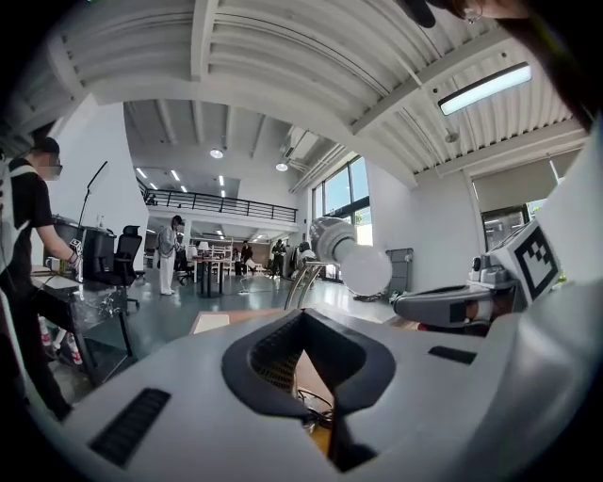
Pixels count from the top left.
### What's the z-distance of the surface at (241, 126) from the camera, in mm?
4673 mm

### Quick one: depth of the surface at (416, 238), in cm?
248.2 cm

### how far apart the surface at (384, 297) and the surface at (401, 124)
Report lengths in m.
3.286 m

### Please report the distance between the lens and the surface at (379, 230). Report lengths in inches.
131.4 in

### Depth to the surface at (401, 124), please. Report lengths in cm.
136.9 cm

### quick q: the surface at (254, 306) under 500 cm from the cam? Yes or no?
yes

